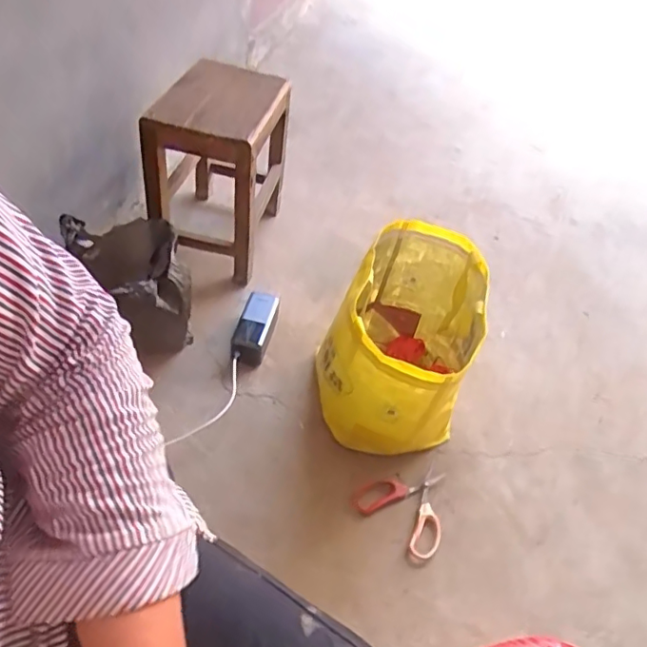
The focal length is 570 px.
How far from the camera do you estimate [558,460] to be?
0.933 metres

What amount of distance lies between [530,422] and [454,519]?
234 mm

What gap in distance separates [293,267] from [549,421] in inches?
22.78

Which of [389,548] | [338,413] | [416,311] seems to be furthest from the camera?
[416,311]

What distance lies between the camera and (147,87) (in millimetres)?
1157

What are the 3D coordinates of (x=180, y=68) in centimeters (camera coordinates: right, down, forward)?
(-30.3, -53.8, 119.8)

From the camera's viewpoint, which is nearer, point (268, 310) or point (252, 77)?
point (268, 310)

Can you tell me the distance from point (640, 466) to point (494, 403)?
25.4 cm

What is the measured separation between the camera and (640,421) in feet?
3.272

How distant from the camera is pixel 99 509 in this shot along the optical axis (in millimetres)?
304

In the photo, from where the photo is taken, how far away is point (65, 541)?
1.008ft

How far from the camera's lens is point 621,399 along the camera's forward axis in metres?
1.031

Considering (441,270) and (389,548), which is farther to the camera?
(441,270)

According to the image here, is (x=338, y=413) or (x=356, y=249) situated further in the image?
(x=356, y=249)

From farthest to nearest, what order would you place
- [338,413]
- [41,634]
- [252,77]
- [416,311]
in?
1. [252,77]
2. [416,311]
3. [338,413]
4. [41,634]

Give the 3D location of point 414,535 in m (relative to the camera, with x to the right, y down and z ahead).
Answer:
(0.128, 0.299, 0.800)

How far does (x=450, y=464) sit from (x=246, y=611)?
56.5 centimetres

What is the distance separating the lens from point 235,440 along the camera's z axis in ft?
2.872

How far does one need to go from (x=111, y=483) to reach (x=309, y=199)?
110.8 centimetres

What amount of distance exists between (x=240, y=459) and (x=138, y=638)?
22.33 inches

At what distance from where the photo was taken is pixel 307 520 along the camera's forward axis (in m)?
0.796

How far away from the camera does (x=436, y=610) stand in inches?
28.97

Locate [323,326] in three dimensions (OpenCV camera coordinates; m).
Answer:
(0.001, 0.006, 1.077)
